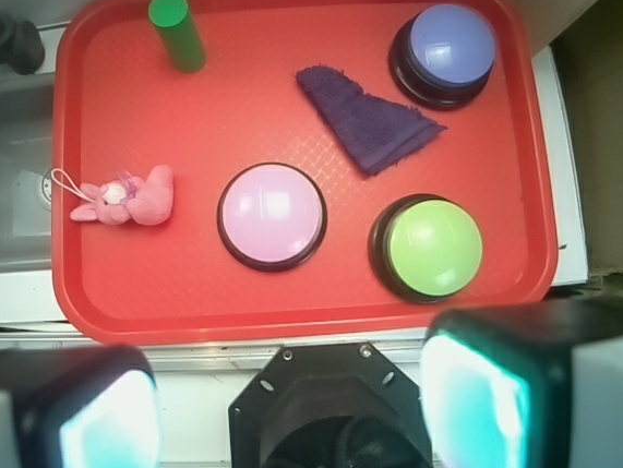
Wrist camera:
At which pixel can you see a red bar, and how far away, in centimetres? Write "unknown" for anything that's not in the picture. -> unknown
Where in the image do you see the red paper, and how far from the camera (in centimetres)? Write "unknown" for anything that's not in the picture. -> unknown
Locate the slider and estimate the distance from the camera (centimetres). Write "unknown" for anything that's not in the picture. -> unknown
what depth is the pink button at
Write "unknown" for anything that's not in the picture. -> 26.0 cm from the camera.
